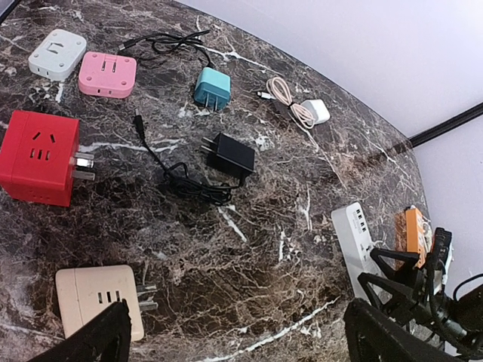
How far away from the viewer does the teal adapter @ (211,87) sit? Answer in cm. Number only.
30.3

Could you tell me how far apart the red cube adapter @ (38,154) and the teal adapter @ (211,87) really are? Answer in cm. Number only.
21.4

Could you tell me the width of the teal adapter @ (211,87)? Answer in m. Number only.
0.047

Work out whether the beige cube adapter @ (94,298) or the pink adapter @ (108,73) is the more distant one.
pink adapter

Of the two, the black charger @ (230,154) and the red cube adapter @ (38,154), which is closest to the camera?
red cube adapter

